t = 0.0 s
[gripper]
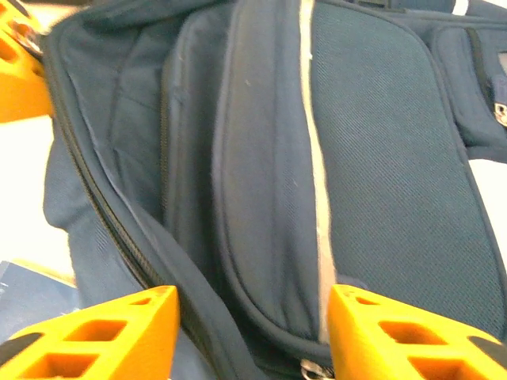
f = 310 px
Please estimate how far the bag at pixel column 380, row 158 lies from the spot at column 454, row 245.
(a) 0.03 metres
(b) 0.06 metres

b

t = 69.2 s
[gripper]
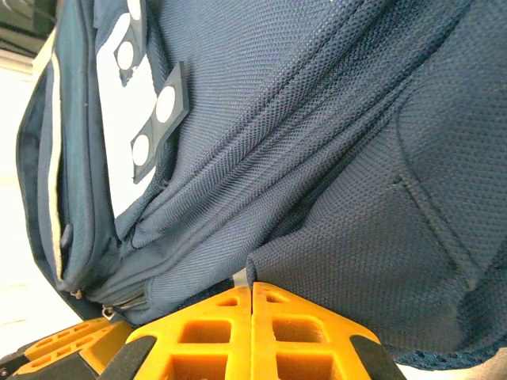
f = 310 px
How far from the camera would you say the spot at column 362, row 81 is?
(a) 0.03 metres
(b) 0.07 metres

b

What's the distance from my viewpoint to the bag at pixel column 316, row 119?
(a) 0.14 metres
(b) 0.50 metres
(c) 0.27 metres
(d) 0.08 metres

d

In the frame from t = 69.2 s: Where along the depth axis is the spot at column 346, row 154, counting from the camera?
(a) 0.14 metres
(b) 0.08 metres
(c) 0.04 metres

b

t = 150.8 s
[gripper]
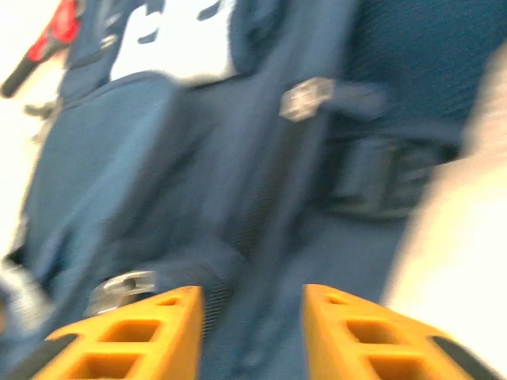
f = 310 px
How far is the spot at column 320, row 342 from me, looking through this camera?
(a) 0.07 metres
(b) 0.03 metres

a

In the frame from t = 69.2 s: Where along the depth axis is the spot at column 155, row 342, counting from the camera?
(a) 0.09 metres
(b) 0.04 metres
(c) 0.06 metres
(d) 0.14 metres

c

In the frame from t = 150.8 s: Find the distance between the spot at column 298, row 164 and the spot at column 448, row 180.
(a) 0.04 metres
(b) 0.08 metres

b

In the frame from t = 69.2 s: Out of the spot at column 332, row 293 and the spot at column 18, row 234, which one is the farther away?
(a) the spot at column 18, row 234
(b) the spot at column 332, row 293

a

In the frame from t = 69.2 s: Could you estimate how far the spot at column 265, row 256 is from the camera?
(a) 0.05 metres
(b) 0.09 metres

b

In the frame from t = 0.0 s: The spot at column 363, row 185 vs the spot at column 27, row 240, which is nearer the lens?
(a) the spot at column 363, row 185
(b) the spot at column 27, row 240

a

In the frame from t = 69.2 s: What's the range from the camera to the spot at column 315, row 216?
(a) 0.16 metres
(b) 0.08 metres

b

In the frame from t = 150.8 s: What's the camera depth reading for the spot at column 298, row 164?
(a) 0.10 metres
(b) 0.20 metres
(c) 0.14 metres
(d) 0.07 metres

c

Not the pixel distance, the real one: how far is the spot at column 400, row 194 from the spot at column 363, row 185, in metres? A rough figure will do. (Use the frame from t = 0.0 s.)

0.02 metres

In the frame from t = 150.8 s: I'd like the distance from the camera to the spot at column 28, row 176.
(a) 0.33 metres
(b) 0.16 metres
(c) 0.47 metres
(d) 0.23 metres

c

